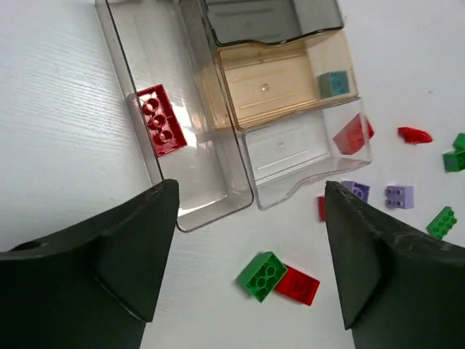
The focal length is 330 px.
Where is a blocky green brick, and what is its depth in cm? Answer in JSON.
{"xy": [265, 271], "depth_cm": 36.6}
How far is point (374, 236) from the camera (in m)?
0.084
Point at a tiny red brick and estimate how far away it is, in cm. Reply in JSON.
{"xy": [297, 285], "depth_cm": 38.7}
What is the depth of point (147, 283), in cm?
11.4
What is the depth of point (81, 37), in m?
0.305
